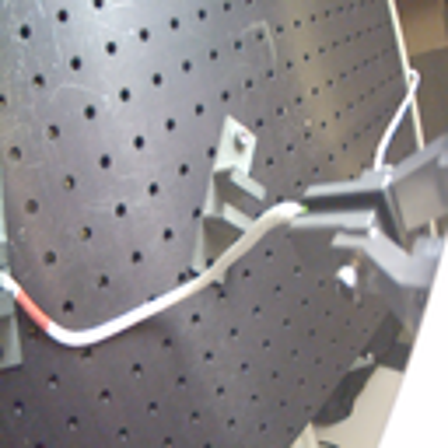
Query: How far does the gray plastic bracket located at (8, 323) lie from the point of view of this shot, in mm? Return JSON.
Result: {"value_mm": 179}
